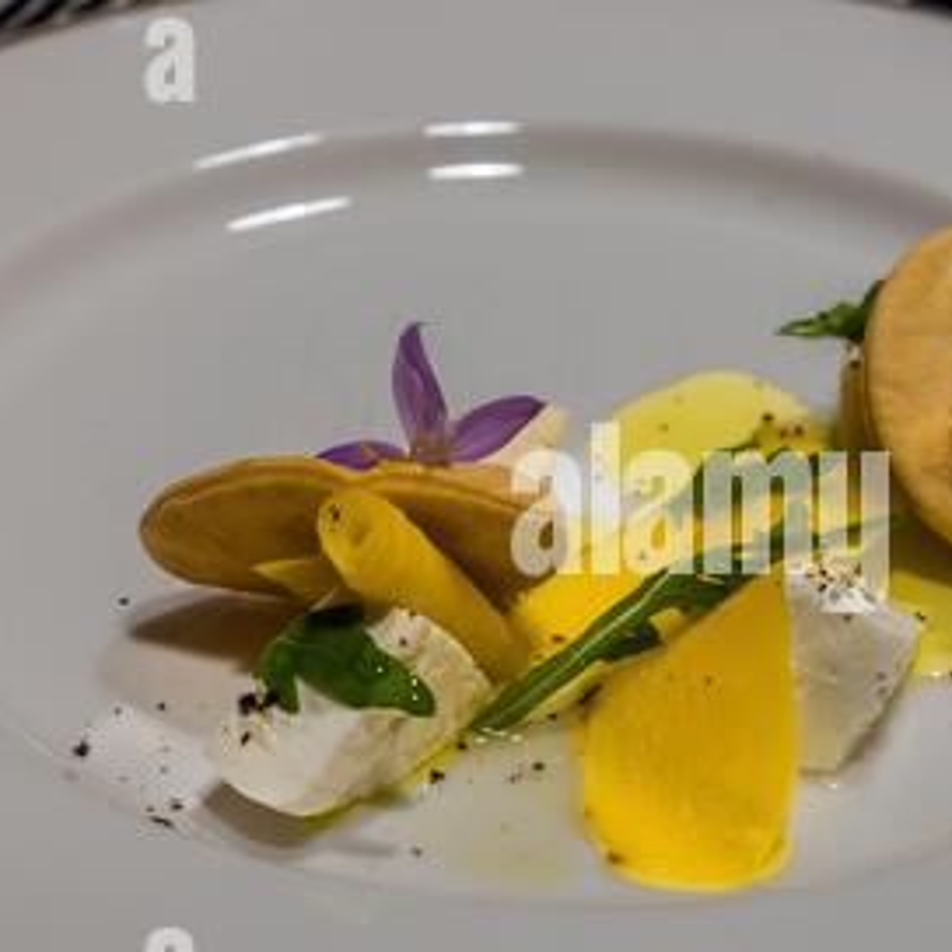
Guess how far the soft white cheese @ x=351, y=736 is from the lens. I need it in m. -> Looks like 0.473 meters.
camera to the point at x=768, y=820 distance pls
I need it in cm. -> 47.6 centimeters.
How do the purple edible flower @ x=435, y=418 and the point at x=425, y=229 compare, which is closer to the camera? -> The nearer one is the purple edible flower @ x=435, y=418.
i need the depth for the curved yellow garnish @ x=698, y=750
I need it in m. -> Close to 0.481 meters.
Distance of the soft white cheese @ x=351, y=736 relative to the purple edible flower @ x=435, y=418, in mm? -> That's roughly 58 millimeters.
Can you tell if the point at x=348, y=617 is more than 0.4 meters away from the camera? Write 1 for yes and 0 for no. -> 1
